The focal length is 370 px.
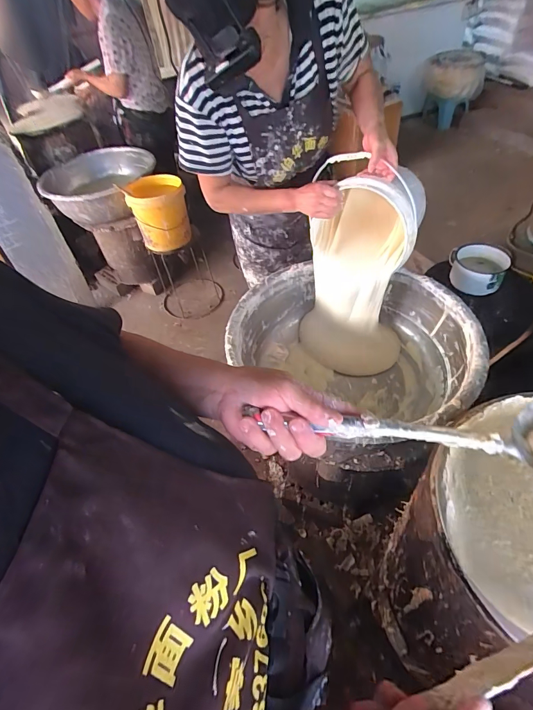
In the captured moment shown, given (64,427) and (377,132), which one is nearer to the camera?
(64,427)

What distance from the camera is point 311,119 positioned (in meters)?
0.859

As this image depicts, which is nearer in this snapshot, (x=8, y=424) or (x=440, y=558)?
(x=8, y=424)

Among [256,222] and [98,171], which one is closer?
[256,222]

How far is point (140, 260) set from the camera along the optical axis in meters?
1.989

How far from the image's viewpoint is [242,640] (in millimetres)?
280

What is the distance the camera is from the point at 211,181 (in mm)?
898

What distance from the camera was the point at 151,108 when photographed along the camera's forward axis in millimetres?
1936

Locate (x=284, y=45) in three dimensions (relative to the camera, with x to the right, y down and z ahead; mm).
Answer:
(35, -593, 707)

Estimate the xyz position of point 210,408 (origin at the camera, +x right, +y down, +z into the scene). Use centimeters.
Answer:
(-5.2, 5.0, 34.3)

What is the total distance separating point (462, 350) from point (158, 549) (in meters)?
0.838

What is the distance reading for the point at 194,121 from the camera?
2.624 ft

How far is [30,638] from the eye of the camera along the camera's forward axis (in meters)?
0.169

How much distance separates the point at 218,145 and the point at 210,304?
128.8cm

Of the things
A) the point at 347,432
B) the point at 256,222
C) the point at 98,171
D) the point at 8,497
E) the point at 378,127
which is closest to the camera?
the point at 8,497

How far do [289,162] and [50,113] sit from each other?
1.890 metres

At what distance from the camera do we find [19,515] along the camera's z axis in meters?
0.184

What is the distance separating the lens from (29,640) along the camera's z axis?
0.553 feet

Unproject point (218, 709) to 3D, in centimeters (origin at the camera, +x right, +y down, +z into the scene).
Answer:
(-3.2, 23.6, 24.5)

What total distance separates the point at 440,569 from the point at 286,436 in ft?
1.041

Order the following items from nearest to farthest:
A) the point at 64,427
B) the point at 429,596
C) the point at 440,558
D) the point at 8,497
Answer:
the point at 8,497, the point at 64,427, the point at 440,558, the point at 429,596

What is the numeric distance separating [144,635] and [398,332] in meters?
0.993

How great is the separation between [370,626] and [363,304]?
95.9cm
